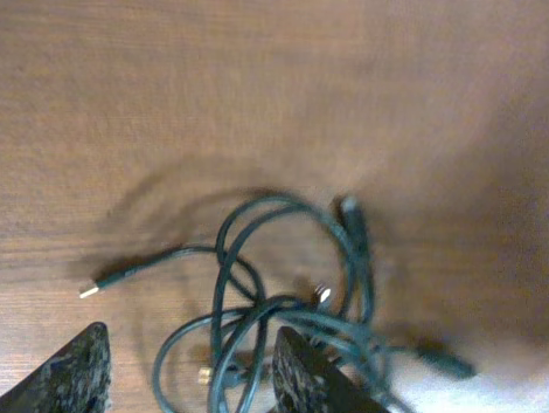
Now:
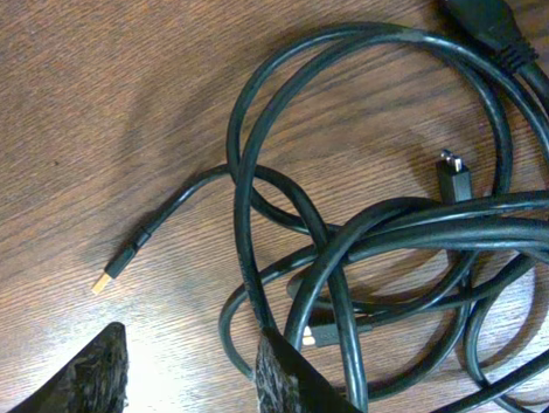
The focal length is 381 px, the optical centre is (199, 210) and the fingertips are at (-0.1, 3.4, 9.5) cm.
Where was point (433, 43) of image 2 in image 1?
[332, 230]
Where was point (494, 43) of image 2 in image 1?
[356, 241]
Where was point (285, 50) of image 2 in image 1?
[259, 198]
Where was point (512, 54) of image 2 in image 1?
[361, 251]
